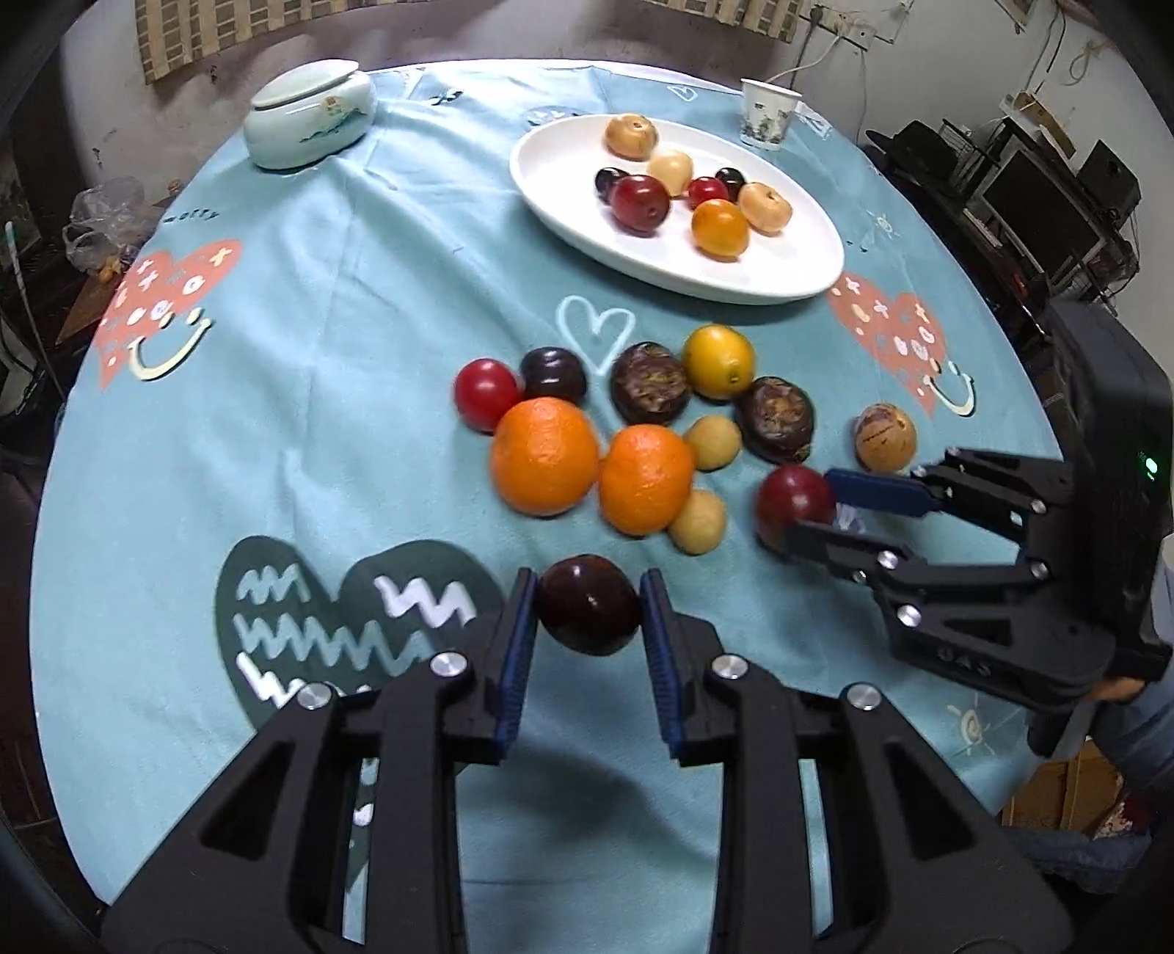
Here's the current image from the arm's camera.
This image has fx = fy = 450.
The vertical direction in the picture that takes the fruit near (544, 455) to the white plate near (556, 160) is up.
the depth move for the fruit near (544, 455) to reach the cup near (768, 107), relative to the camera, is farther
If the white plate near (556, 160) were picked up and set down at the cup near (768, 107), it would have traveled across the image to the right.
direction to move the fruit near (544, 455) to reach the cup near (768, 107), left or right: right
